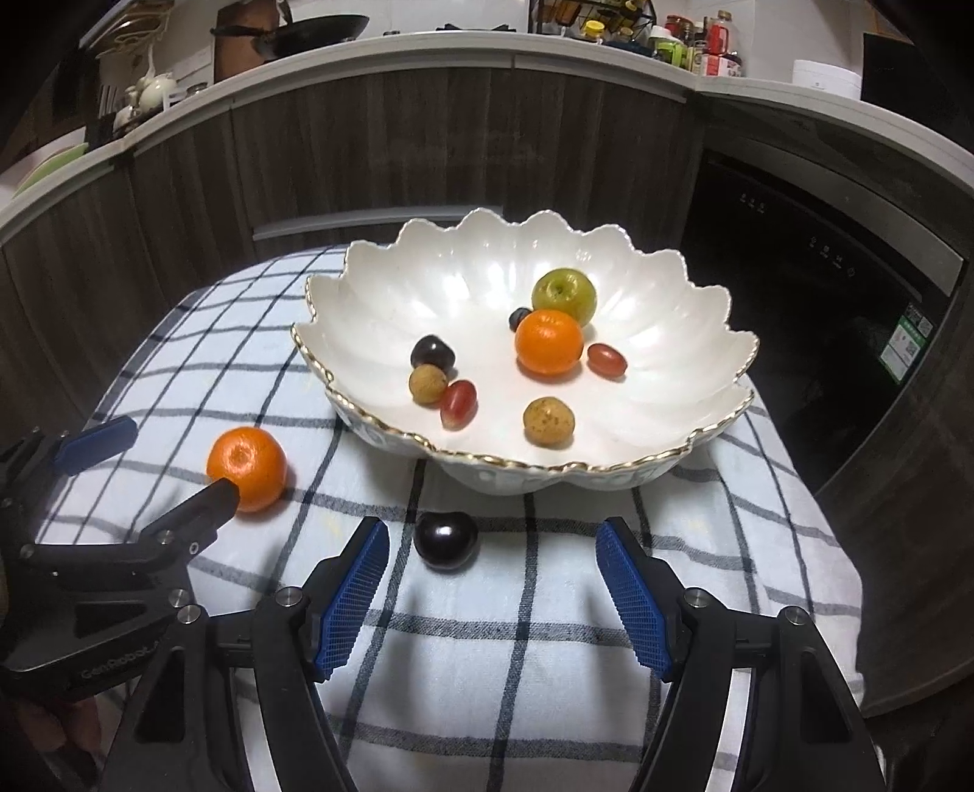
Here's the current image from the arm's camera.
### Suppose you skip the green fruit at x=563, y=290 except when it is nearer the camera than the dark cherry at x=444, y=537. Do you skip the green fruit at x=563, y=290?
[a] no [b] yes
b

### Suppose a lens blur is added that grows stronger with distance from the camera. Which of the green fruit at x=563, y=290 or the dark cherry at x=444, y=537 would be more blurred?
[a] the dark cherry [b] the green fruit
b

